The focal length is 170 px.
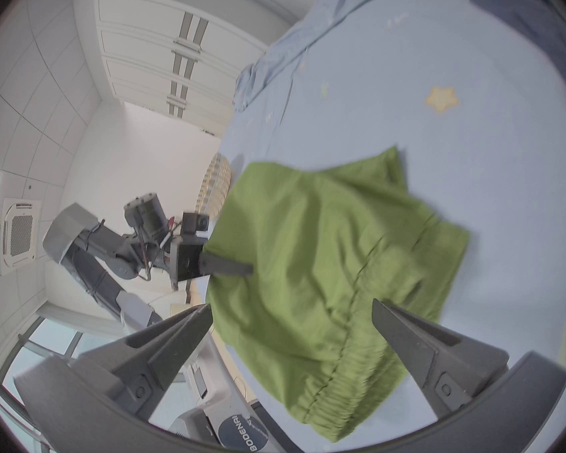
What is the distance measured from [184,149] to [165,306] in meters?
3.10

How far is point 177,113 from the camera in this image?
173.4cm

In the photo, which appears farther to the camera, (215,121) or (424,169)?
(215,121)

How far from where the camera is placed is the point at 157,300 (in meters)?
2.84

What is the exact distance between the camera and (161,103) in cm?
153.0

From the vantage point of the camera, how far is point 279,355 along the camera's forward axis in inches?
5.77

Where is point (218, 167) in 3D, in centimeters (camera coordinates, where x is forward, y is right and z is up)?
(50.6, -20.5, 18.5)

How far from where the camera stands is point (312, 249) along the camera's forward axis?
159 mm

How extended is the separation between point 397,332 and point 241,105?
1089 mm

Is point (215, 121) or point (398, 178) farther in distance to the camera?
point (215, 121)

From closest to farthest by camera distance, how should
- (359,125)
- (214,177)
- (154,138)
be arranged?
(359,125)
(214,177)
(154,138)

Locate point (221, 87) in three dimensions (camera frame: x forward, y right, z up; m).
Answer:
(1.277, -0.579, 1.280)

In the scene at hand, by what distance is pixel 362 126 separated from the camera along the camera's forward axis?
0.18 m

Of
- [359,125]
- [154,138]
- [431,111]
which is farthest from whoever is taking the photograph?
[154,138]

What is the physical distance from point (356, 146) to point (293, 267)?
160 mm

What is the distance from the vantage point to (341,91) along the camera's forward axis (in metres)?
0.23

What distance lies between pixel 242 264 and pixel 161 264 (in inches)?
5.52

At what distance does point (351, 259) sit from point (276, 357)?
12.0cm

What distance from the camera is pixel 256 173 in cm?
20.6

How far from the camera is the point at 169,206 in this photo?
302.2 cm

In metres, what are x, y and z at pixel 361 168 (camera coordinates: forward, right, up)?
(0.159, 0.079, 0.059)

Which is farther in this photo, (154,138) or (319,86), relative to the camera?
(154,138)

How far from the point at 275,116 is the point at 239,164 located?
0.21m
